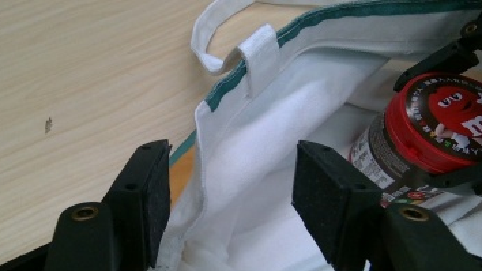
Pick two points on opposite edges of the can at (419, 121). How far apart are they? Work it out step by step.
Actual span ≈ 5.2 cm
Edges: (401, 92), (452, 171)
Apparent span = √((452 − 401)² + (171 − 92)²) = 94 px
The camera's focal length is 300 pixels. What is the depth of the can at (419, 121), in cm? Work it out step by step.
Distance from the camera = focal length × actual span / apparent span = 300 × 5.2 / 94 = 16.6 cm
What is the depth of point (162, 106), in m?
0.26
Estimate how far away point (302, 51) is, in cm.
18.9
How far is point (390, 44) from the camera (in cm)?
18.9
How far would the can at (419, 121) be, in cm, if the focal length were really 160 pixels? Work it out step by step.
Distance from the camera = focal length × actual span / apparent span = 160 × 5.2 / 94 = 8.9 cm
